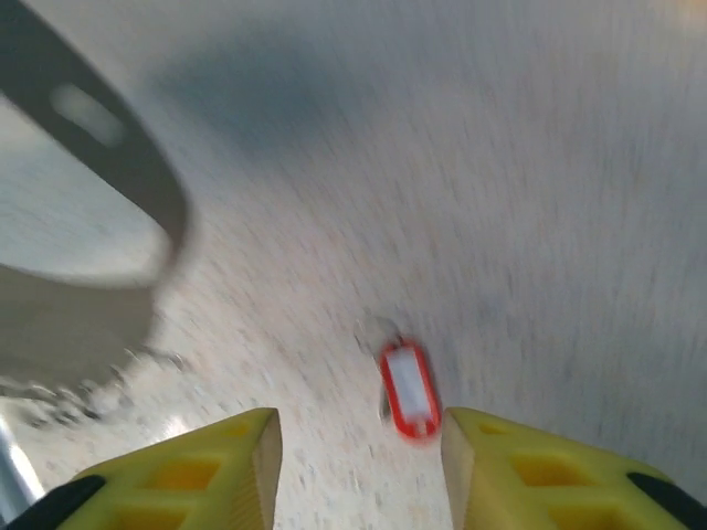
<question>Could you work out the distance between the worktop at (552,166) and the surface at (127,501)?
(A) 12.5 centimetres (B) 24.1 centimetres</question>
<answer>(B)</answer>
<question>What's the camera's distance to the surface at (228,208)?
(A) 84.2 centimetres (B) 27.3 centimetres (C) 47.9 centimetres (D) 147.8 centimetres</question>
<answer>(B)</answer>
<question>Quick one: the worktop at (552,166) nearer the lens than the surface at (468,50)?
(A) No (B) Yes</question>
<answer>(B)</answer>
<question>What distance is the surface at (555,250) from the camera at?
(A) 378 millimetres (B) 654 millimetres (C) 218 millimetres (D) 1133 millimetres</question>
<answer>(C)</answer>
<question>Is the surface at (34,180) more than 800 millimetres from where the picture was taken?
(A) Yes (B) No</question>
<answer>(B)</answer>
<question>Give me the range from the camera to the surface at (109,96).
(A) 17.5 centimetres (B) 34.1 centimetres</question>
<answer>(B)</answer>
